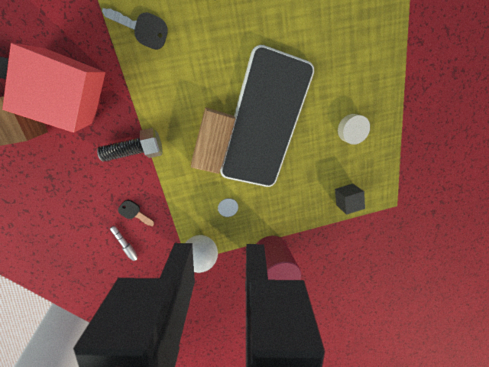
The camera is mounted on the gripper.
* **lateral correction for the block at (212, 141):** Left
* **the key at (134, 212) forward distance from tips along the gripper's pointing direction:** 17.1 centimeters
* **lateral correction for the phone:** Right
